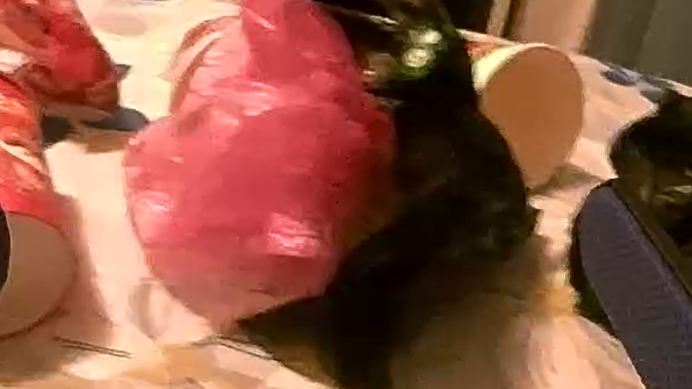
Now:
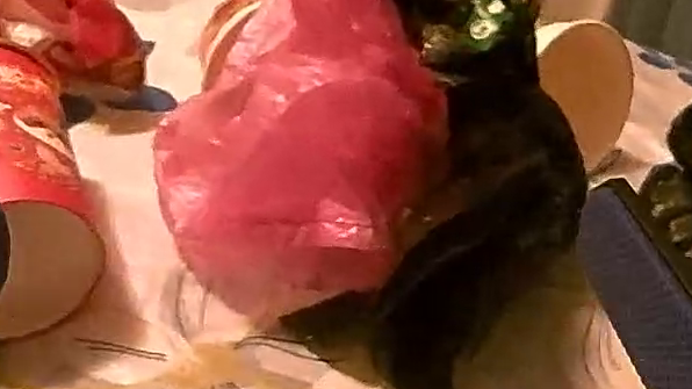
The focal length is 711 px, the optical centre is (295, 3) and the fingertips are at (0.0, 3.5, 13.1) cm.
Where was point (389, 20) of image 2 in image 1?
[337, 47]
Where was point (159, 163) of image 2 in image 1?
[129, 179]
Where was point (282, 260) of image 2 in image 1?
[236, 268]
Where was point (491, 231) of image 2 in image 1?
[420, 242]
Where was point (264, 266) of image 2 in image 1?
[220, 273]
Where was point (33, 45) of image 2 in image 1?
[13, 70]
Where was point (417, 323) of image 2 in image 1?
[358, 326]
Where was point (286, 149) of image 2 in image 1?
[238, 167]
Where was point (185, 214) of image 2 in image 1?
[150, 225]
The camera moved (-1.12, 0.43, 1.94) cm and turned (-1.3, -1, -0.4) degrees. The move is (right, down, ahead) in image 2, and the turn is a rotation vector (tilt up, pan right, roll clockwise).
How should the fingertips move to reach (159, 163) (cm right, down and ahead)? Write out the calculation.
Same point in image 1: (129, 179)
Lens distortion: too large to triangulate
Depth by eye ≈ 22.4 cm
Right of the camera ≈ -4.4 cm
Down from the camera ≈ 5.2 cm
From the fingertips = (right, down, depth) - fingertips = (-4.4, 5.2, 22.4) - (0.0, 3.5, 13.1) = (-4.4, 1.7, 9.3) cm
Between the fingers? no
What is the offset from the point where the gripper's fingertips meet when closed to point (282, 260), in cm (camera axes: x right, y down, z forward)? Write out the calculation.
Same point in image 1: (236, 268)
Lens distortion: too large to triangulate
Depth by eye ≈ 18.3 cm
Right of the camera ≈ -0.3 cm
Down from the camera ≈ 7.0 cm
From the fingertips = (right, down, depth) - fingertips = (-0.3, 7.0, 18.3) - (0.0, 3.5, 13.1) = (-0.3, 3.5, 5.2) cm
Between the fingers? no
